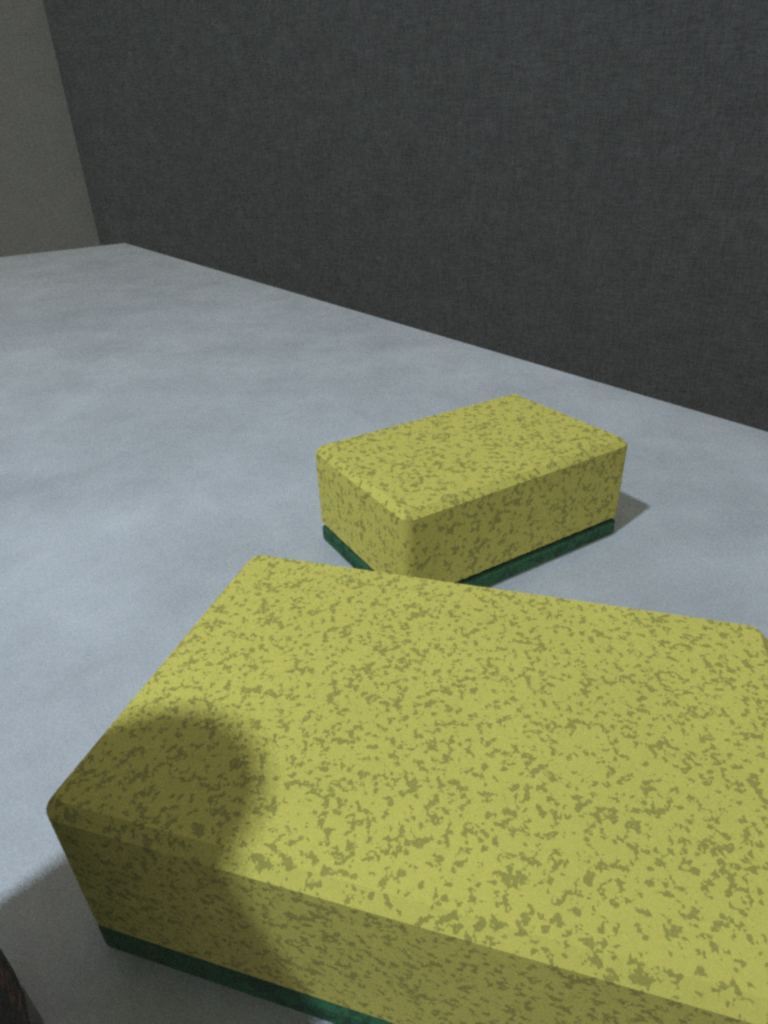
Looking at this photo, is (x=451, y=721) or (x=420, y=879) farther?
(x=451, y=721)

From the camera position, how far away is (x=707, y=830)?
9.3 centimetres

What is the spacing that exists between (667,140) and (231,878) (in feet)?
7.509

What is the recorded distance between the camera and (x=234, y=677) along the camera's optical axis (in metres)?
0.123

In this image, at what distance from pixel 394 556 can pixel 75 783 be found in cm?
10.5

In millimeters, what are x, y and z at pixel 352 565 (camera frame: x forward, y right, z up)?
(220, -11, -18)

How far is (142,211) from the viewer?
282.5 centimetres

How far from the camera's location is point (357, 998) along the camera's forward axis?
10.0 centimetres

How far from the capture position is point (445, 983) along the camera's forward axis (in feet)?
0.295

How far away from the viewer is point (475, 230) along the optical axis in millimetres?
2249

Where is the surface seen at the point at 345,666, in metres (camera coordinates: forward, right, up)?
(0.124, -0.007, -0.029)

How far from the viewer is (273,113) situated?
93.37 inches

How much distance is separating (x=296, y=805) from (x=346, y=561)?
129 millimetres

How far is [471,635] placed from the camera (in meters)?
0.131

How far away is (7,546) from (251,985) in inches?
7.42

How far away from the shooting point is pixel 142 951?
0.376 feet

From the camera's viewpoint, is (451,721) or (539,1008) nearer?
(539,1008)

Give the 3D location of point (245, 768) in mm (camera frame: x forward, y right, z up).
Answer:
(105, -22, -41)

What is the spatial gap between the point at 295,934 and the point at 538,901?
3.6cm

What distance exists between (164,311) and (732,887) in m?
0.588

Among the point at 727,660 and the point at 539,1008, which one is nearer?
the point at 539,1008
